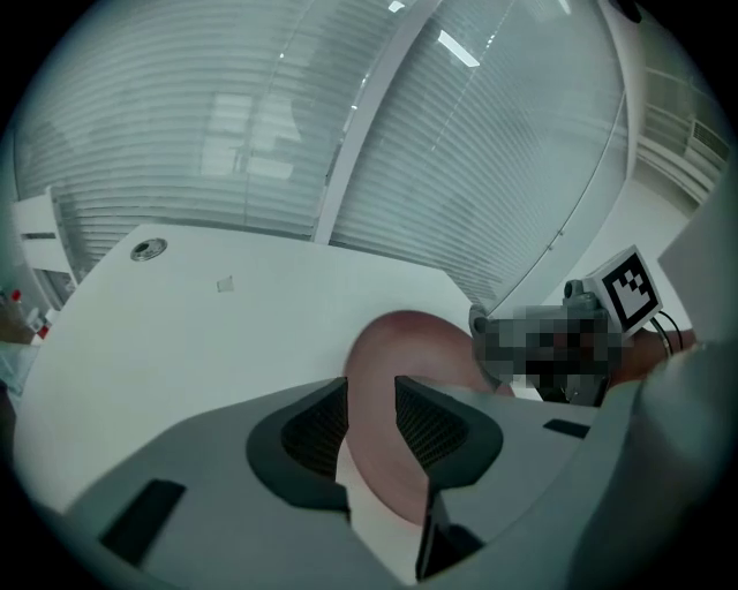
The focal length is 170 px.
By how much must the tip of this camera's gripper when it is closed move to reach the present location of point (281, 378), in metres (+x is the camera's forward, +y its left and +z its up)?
(0.034, 0.091, -0.026)

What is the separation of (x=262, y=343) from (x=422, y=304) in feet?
0.90

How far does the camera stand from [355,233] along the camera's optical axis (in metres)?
0.39

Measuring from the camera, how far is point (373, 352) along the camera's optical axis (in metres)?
0.19

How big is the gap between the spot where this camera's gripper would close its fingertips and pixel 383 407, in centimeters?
7.6

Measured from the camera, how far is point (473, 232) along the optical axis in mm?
476

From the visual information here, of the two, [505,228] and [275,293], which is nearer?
[275,293]

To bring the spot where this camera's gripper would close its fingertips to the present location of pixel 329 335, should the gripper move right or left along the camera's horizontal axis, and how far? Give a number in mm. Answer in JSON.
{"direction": "left", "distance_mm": 57}

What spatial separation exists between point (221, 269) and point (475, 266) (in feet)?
2.39

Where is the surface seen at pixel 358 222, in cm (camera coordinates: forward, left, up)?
(37.1, 2.8, 15.9)

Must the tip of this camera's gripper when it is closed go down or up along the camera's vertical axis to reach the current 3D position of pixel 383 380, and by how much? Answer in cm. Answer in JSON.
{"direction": "down", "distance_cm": 4.2}

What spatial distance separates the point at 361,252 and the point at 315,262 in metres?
0.12

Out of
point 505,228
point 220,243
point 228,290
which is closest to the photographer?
point 228,290

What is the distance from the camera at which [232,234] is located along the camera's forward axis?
25.2 centimetres

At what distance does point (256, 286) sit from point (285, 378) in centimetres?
12.7

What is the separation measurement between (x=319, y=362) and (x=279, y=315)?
0.07 meters

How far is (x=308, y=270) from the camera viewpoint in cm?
26.8

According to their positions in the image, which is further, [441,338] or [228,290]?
[441,338]

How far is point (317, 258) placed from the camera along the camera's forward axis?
0.30 meters

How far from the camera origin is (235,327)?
15.5 cm

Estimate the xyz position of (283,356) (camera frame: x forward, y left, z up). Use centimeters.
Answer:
(15.9, 8.8, -6.3)

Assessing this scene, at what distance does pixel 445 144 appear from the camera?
0.29 meters

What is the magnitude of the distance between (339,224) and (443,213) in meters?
0.27

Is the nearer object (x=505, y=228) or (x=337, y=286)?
(x=337, y=286)

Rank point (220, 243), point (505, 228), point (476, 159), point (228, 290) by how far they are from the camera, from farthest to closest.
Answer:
point (505, 228)
point (476, 159)
point (220, 243)
point (228, 290)

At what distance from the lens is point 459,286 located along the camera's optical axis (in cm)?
65.8

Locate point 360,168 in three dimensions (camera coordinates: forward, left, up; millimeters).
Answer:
(292, 19, 240)
